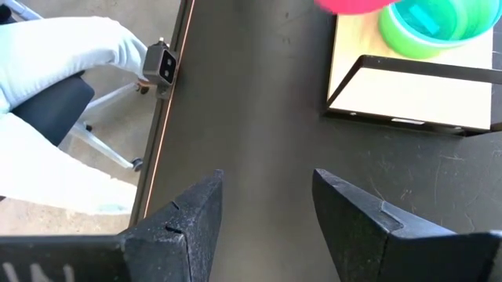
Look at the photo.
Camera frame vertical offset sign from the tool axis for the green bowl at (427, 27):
up
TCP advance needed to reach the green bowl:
26.7 centimetres
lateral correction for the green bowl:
22.2 centimetres right
